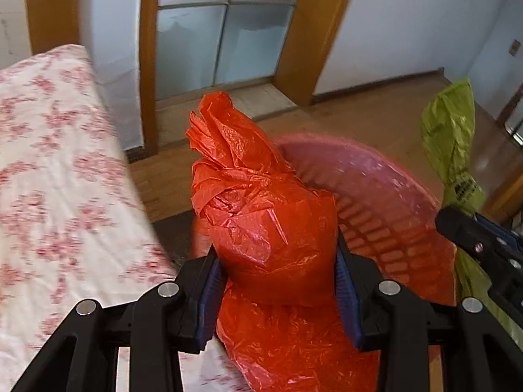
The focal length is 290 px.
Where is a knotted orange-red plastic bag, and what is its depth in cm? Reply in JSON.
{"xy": [267, 227], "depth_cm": 9.5}
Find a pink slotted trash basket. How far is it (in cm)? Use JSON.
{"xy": [378, 199], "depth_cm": 36.9}
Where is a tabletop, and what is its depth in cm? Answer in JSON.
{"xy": [64, 186], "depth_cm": 19.5}
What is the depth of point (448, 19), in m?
2.315
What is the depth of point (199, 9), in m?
1.165
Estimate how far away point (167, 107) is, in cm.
144.2
